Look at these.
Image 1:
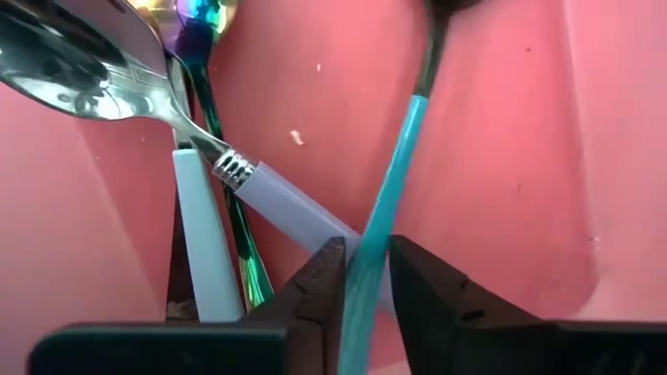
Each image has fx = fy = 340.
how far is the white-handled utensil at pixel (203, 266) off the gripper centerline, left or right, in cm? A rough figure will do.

5 to the left

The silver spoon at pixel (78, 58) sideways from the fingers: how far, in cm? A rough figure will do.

7 to the left

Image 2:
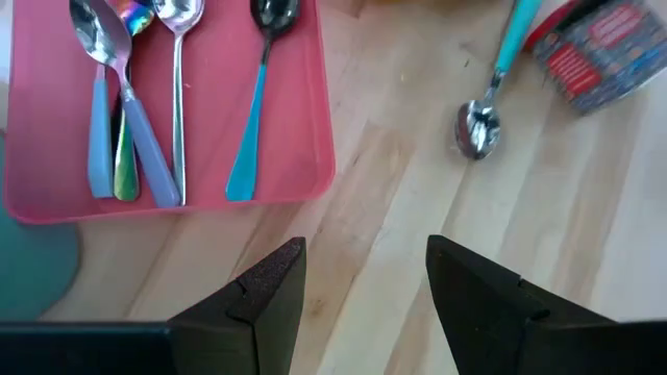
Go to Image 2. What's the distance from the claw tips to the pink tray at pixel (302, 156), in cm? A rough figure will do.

17

